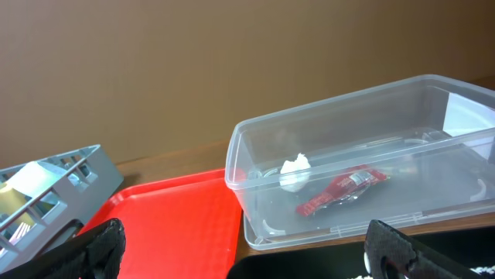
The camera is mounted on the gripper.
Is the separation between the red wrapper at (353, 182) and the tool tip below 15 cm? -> no
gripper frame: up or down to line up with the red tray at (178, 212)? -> down
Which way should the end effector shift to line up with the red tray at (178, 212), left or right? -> left
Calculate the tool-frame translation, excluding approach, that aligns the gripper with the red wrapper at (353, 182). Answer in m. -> right: 0.144; down: 0.122
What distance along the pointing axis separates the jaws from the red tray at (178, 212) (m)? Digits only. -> 0.264
